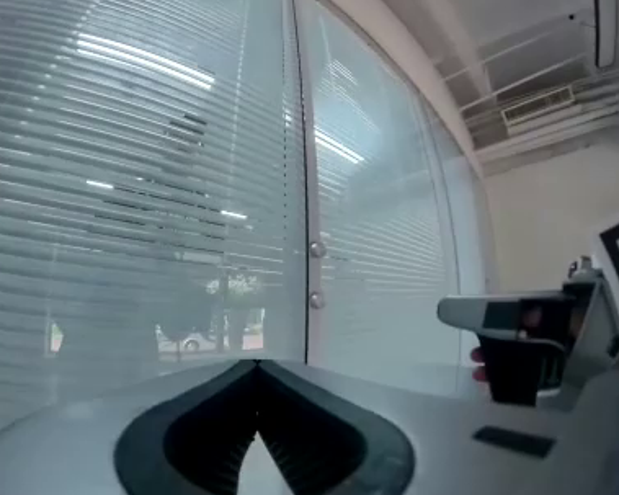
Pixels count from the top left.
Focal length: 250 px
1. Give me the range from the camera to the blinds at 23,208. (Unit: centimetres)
Approximately 16.5 cm.
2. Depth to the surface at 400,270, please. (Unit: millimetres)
809 mm, roughly.
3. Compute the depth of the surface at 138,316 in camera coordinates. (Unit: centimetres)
Roughly 25.9 cm from the viewpoint.
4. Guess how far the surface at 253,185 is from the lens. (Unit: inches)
Estimated at 17.1 in.
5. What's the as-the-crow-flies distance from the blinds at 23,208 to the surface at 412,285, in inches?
My estimate is 39.1 in.
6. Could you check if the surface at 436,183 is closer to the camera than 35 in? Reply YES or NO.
NO
